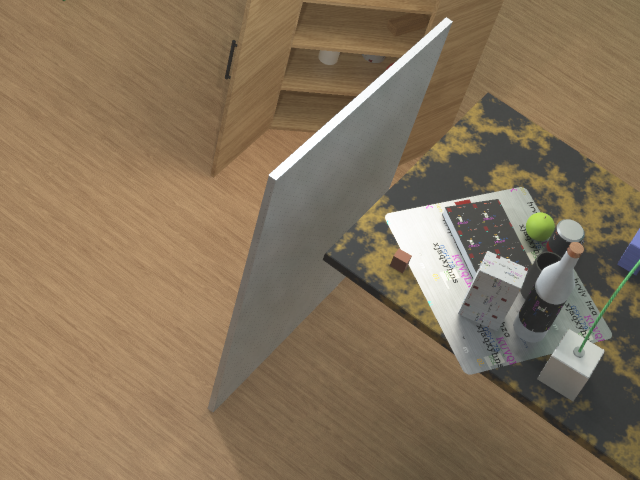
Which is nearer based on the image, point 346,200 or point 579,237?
point 579,237

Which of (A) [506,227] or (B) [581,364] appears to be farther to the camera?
(A) [506,227]

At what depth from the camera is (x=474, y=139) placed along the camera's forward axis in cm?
323.7

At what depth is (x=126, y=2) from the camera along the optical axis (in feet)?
15.023

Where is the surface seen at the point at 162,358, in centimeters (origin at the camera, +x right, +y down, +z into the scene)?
(-44.9, 33.8, 373.2)

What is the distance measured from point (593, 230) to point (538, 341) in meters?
0.383

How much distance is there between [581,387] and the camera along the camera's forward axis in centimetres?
277.1

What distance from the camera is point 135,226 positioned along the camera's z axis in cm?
399.6

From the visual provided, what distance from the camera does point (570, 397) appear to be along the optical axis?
2.810 metres

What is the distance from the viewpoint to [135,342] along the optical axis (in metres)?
3.746

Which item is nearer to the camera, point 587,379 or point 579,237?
point 587,379

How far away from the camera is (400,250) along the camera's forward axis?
2.925 metres

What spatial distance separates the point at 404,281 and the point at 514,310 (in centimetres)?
25.6

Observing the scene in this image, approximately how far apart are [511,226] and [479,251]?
0.120m

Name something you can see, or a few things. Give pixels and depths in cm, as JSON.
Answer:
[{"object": "book", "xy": [484, 233], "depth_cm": 302.1}, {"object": "bottle", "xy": [547, 296], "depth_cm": 276.2}]

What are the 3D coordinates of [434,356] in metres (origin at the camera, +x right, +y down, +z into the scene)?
(0.344, 0.350, 3.926)

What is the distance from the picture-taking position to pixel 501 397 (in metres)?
3.884

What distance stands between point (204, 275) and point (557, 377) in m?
1.441
